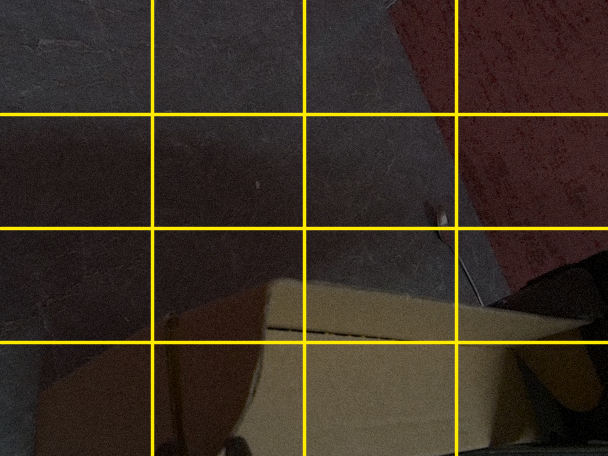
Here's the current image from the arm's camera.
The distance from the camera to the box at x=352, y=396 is 14.8 centimetres.
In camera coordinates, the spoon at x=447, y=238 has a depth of 61.2 centimetres.
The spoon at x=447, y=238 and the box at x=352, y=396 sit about 49.3 centimetres from each other.
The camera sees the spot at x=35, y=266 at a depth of 20.9 centimetres.
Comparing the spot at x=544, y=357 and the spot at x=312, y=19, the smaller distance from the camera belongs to the spot at x=544, y=357.
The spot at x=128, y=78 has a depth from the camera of 29.9 centimetres.
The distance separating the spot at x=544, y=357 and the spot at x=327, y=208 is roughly 23.9 centimetres.
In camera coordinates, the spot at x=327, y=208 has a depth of 43.8 centimetres.
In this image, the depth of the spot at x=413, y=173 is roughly 61.3 centimetres.
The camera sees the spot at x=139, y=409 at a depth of 11.7 centimetres.
